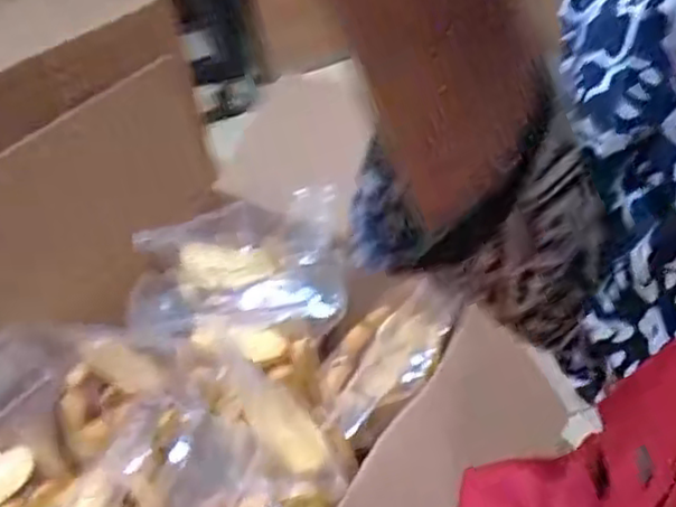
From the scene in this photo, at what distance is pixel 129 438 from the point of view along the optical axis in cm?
61.7

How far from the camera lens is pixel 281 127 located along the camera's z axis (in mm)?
1088

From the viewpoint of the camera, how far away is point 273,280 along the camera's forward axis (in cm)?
72.5

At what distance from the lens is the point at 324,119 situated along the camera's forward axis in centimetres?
110.6

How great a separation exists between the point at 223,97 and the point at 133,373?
0.734 metres

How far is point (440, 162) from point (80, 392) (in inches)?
19.89

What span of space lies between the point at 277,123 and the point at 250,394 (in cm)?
49.6

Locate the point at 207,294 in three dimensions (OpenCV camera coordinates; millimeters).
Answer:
(-122, 39, 754)

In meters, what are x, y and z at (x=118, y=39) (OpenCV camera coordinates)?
(-0.241, -0.235, 0.882)

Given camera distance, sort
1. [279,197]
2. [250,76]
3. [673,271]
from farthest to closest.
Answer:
[250,76] → [279,197] → [673,271]

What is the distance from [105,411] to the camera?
2.314 feet

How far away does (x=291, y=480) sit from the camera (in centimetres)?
60.7

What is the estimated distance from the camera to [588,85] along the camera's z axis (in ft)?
0.901

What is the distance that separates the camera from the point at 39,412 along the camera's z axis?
67.2 centimetres

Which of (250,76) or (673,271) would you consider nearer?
(673,271)

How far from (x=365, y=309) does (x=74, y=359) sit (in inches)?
10.00

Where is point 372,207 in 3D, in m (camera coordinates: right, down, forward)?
(0.014, -0.019, 0.320)

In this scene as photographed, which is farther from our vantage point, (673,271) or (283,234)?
(283,234)

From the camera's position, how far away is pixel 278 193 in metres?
1.182

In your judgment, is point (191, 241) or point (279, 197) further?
point (279, 197)

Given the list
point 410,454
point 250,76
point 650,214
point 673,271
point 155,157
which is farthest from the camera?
point 250,76

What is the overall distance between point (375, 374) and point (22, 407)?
0.290 m

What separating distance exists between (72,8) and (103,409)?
1.860ft
